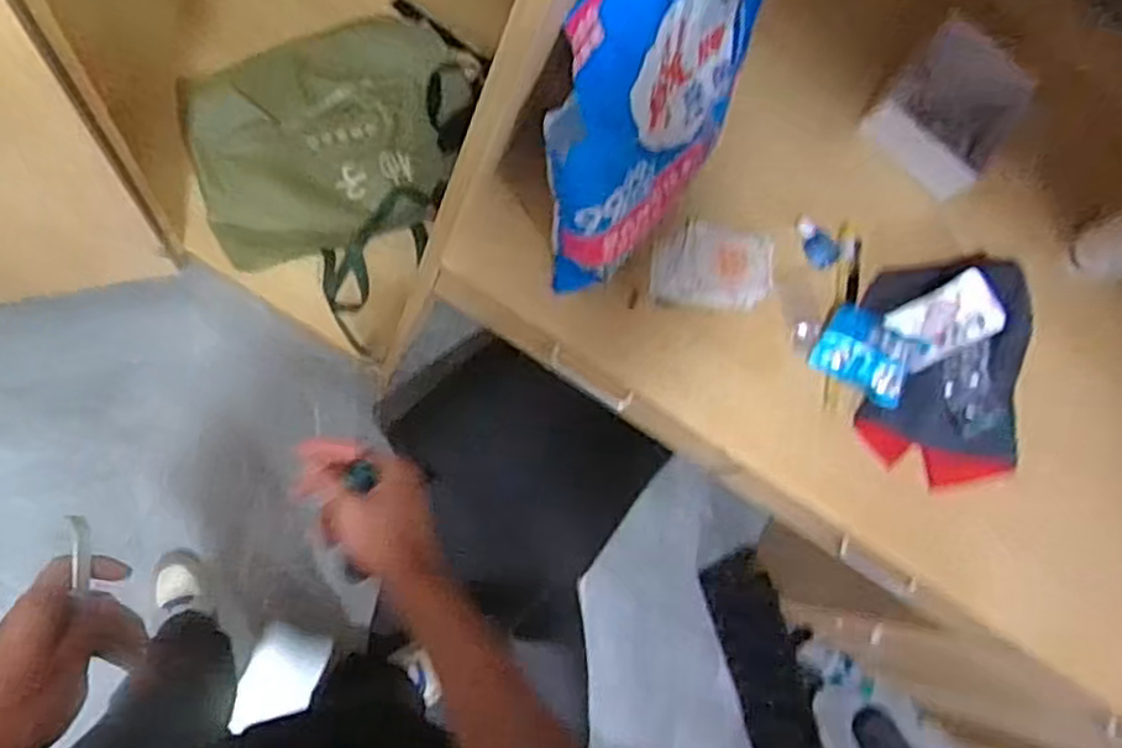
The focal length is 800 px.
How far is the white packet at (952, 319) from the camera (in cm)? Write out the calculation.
Edge pixels: (896, 349), (995, 294)
True size ≈ 10.8 cm
Apparent size = √((995 - 896)² + (349 - 294)²) = 113 px
Depth = focal length × true size / apparent size = 800 × 10.8 / 113 = 76.5 cm
